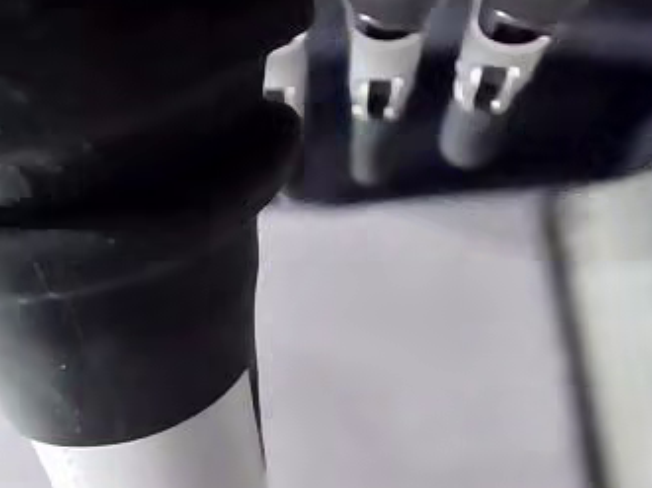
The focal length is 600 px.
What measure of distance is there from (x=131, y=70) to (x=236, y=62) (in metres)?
0.010

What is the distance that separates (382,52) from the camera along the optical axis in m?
0.131

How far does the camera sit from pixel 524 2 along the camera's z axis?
10.2 cm

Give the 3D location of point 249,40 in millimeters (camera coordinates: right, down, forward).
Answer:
(-7, -19, 55)

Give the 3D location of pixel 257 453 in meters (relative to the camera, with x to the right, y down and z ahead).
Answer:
(-0.010, 0.030, 0.084)

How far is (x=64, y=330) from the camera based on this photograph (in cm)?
6.1

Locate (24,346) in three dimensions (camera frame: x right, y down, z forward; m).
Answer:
(-0.031, 0.011, 0.062)

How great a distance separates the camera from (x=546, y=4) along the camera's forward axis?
0.102m

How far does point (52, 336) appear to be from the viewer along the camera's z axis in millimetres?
61

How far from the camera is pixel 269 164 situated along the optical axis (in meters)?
0.063

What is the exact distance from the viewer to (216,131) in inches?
2.24

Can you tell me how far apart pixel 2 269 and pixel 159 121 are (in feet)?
0.067

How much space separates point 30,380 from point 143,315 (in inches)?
0.61

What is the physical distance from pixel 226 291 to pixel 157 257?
0.47 inches

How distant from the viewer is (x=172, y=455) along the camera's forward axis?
0.070 metres

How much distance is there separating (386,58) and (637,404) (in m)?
1.037

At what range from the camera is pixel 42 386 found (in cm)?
6.5
